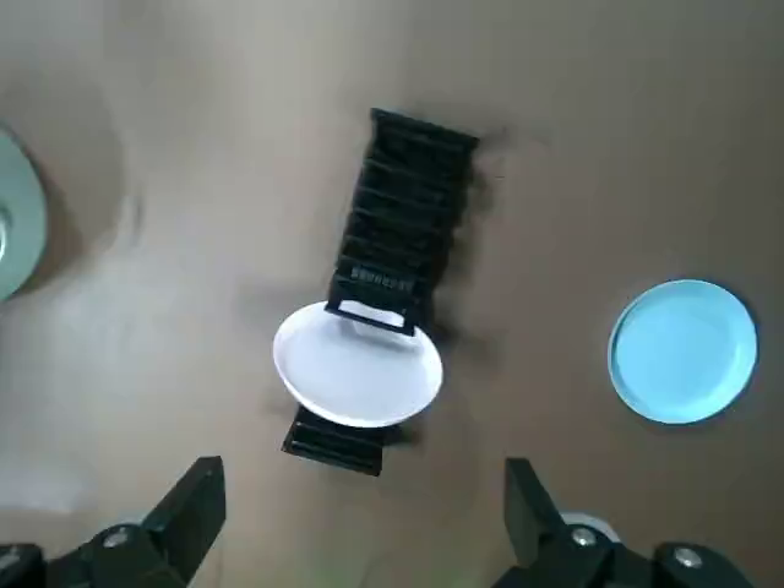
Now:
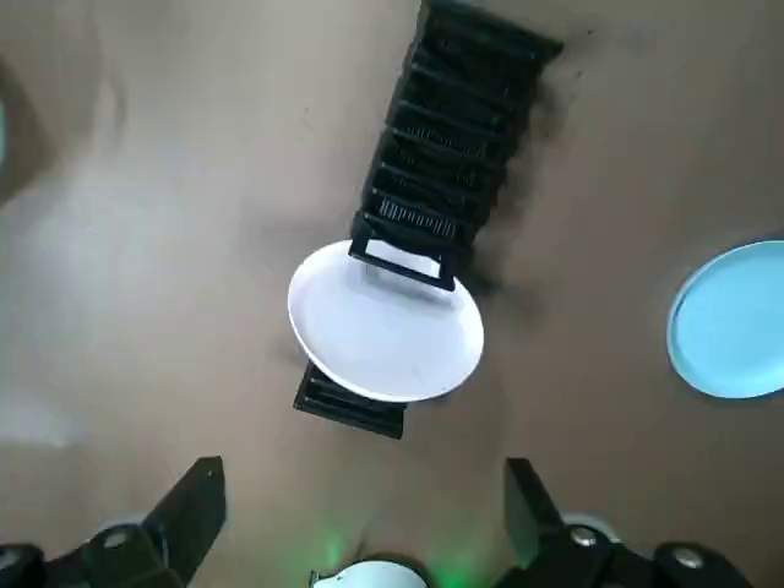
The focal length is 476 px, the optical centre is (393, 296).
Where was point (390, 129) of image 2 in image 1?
[355, 209]
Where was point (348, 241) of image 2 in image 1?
[324, 302]
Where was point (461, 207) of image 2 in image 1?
[417, 268]
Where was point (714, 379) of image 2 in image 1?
[659, 407]
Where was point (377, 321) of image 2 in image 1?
[352, 366]
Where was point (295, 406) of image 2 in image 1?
[283, 449]
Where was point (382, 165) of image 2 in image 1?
[350, 238]
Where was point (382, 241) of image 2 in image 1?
[354, 301]
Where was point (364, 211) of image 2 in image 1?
[337, 275]
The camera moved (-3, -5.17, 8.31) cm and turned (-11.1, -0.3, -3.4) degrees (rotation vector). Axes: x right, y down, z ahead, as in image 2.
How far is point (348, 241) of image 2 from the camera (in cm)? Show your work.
In image 1: (324, 302)
Lens distortion: small
Corrected for the turn = (324, 302) rotated by (11.1, 0.3, 3.4) degrees = (328, 205)
Disparity in y = 205 - 241 = -36 px
Pixels from centre = 205 - 296 = -91 px
Depth = (focal length · move down - pixels from centre · move ahead) / disparity = (476 · (-5.17) - (-91) · 8.31) / (-36) = (-2460.92 - (-756.21)) / (-36) = -1704.71 / (-36) = 47.4 cm
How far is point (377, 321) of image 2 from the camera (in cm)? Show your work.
In image 1: (352, 366)
Lens distortion: small
Corrected for the turn = (352, 366) rotated by (11.1, 0.3, 3.4) degrees = (354, 271)
Disparity in y = 271 - 321 = -50 px
Pixels from centre = 271 - 296 = -25 px
Depth = (focal length · move down - pixels from centre · move ahead) / disparity = (476 · (-5.17) - (-25) · 8.31) / (-50) = (-2460.92 - (-207.75)) / (-50) = -2253.17 / (-50) = 45.1 cm
